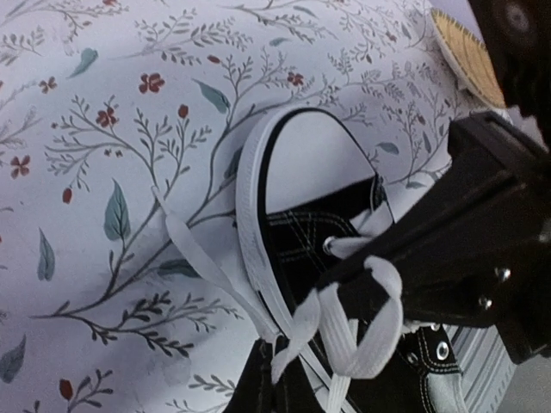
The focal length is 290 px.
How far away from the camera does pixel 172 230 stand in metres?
0.146

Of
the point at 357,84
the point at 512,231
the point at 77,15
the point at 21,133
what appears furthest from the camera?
the point at 357,84

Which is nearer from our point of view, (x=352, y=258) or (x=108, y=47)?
(x=352, y=258)

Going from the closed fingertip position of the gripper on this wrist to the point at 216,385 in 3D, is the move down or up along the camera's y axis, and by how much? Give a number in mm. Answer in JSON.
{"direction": "down", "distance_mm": 45}

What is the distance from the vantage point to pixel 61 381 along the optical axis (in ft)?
0.331

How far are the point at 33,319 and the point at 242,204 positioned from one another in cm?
12.5

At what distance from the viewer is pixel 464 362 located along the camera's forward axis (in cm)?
20.7

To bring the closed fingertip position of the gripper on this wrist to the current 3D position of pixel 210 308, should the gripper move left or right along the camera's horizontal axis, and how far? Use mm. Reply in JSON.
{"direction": "left", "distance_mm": 33}

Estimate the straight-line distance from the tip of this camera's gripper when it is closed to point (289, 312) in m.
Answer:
0.041

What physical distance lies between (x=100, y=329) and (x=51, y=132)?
0.360 ft

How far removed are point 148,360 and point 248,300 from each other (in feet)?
0.204

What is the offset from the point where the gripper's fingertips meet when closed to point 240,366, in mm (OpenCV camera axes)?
(-18, 36, 46)

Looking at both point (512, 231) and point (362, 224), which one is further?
point (362, 224)

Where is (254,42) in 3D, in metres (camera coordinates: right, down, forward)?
(-0.014, -0.122, 0.202)

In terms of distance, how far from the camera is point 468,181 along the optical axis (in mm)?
86

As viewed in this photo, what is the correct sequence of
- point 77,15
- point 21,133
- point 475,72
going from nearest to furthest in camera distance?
point 21,133 → point 77,15 → point 475,72

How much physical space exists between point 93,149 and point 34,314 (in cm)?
9.3

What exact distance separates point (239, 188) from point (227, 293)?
55mm

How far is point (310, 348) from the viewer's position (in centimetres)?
13.4

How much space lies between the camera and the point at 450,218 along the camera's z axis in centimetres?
8.4

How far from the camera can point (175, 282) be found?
0.457 feet

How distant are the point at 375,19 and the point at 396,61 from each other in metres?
0.067

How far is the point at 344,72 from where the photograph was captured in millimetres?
232

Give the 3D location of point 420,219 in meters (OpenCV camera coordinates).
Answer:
(0.049, 0.006, 0.089)

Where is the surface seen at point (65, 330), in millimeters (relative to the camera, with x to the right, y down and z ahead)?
(-102, 63, 110)

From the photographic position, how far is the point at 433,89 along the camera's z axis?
0.963 feet

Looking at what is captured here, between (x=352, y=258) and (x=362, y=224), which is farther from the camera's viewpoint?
(x=362, y=224)
